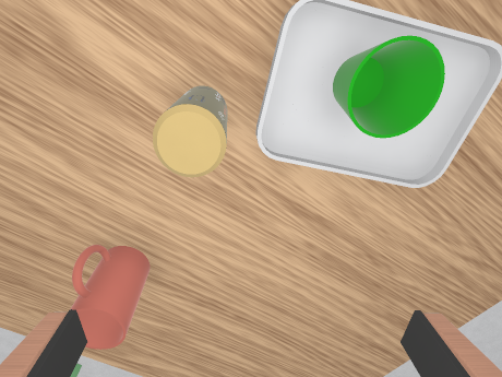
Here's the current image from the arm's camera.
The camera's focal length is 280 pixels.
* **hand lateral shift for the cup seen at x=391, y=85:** 6.3 inches to the right.
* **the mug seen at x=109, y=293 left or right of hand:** Left.
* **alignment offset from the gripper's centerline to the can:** 1.2 inches to the left, 1.2 inches up.
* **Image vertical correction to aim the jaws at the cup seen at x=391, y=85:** Up.
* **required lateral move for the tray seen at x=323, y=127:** Right.
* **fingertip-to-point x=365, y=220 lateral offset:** 7.1 inches to the right.
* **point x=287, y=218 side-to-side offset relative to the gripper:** 2.8 inches to the right.
